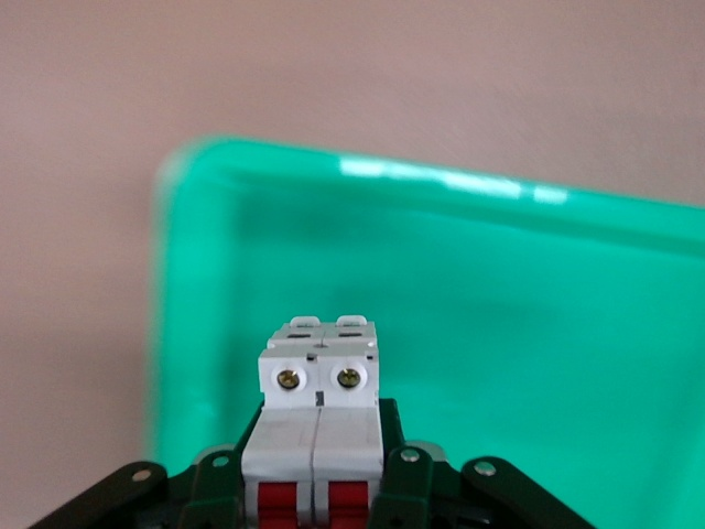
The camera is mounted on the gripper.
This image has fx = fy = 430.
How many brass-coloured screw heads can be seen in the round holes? Two.
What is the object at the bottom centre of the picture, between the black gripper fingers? It is a white circuit breaker with red parts.
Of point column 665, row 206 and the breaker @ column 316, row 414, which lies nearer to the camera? The breaker @ column 316, row 414
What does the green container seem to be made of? It seems to be made of smooth, shiny plastic.
